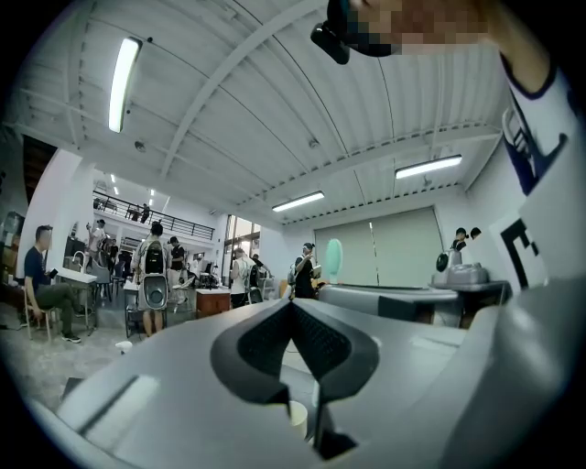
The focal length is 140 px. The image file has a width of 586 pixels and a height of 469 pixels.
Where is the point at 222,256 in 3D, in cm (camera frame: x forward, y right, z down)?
(602.3, -324.3, 112.4)

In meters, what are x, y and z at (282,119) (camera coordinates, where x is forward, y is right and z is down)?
(1.409, -0.120, -1.390)

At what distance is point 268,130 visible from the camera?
1.553 meters

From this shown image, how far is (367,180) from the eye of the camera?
2522mm

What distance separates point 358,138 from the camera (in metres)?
1.628

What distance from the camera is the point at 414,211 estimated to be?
9.689 feet

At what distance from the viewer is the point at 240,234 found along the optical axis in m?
6.171

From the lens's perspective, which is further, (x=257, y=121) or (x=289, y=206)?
(x=289, y=206)

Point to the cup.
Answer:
(296, 418)

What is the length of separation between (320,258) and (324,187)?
2.186 metres

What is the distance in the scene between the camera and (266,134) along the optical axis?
1.610 meters

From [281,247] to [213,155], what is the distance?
11.211ft

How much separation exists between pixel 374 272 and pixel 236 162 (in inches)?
157.01

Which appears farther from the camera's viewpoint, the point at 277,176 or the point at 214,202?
the point at 214,202

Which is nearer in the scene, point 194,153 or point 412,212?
point 194,153

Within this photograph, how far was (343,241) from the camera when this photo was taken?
3842mm

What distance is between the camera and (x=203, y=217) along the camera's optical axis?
18.668 ft

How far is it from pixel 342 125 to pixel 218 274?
22.630 ft
